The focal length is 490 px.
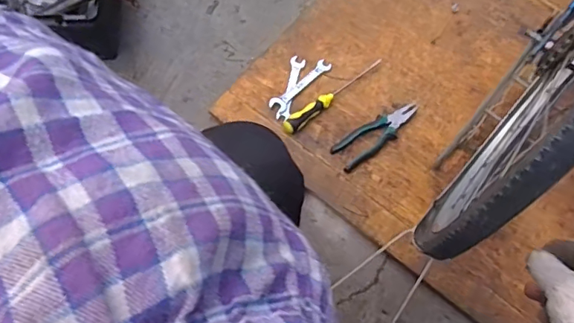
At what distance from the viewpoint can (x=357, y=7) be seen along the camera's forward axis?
42.03 inches

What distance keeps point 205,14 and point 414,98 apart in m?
0.485

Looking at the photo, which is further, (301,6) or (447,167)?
(301,6)

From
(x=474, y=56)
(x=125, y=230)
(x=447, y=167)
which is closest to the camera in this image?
(x=125, y=230)

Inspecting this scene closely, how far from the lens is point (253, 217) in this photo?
108 mm

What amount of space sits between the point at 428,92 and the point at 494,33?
0.208 m

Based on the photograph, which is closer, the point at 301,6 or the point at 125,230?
the point at 125,230

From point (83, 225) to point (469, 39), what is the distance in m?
1.082

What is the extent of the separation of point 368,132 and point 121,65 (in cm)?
52.8

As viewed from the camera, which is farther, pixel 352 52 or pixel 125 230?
pixel 352 52

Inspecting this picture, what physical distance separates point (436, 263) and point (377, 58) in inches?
16.89

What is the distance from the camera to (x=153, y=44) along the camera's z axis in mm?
1056

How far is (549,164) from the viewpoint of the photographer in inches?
15.42

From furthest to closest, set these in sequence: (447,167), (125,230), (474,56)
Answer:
(474,56), (447,167), (125,230)

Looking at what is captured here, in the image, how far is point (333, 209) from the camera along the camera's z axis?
0.940 meters

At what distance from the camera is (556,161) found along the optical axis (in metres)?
0.389

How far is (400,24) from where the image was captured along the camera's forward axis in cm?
104.8

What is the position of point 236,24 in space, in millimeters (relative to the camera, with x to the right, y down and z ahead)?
(-110, -297, 1068)

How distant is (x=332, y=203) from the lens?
941 millimetres

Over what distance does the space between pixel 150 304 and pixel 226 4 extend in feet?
3.536

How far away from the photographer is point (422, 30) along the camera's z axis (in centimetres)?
104.7

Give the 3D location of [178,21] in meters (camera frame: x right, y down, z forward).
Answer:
(-0.236, -0.306, 1.074)

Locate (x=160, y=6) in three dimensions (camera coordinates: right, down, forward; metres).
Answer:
(-0.276, -0.340, 1.080)
